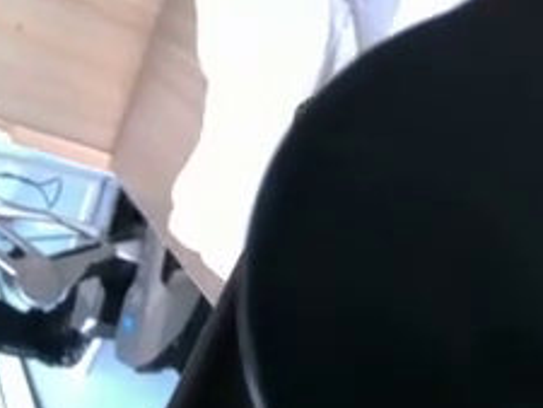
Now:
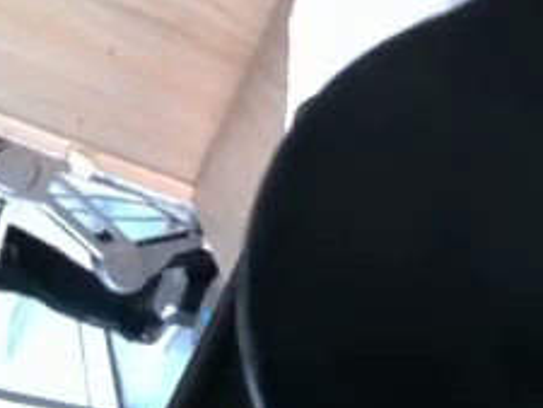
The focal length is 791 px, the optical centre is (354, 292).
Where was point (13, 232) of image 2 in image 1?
out of view
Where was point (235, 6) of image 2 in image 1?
out of view
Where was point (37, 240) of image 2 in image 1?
out of view
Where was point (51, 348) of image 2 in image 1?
out of view
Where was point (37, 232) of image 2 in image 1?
out of view
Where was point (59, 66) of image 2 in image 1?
out of view
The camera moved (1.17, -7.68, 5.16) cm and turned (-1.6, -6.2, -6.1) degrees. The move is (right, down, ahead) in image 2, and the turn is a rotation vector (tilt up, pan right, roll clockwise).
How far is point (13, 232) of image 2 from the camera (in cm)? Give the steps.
In image 1: out of view, so can't triangulate
Estimated depth ~ 215.4 cm
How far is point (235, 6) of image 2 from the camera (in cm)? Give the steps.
In image 1: out of view, so can't triangulate
Estimated depth ~ 65.7 cm
